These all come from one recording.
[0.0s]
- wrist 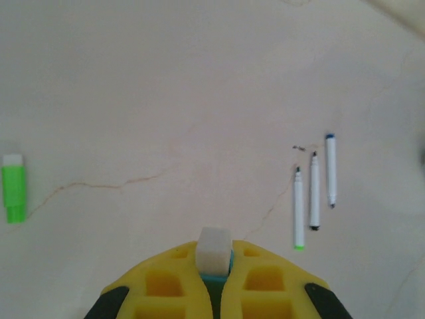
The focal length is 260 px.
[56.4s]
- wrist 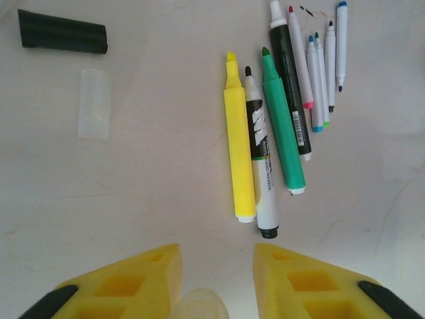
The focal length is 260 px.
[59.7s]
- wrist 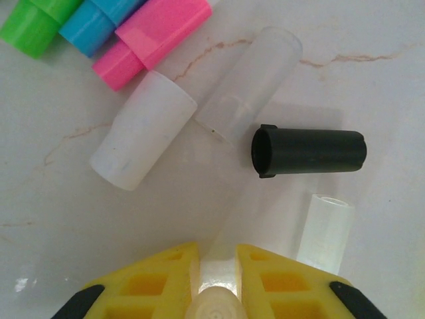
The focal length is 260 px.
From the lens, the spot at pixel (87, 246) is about 8.3 cm away.
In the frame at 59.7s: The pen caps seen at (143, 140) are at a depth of 7.0 cm.
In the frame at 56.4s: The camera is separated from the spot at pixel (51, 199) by 13.5 cm.
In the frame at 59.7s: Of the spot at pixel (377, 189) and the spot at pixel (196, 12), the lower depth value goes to the spot at pixel (196, 12).
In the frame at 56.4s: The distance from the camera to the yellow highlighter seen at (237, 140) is 18.8 cm.
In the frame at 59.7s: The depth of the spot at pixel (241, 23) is 8.3 cm.
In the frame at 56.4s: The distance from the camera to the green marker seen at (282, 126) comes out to 20.9 cm.
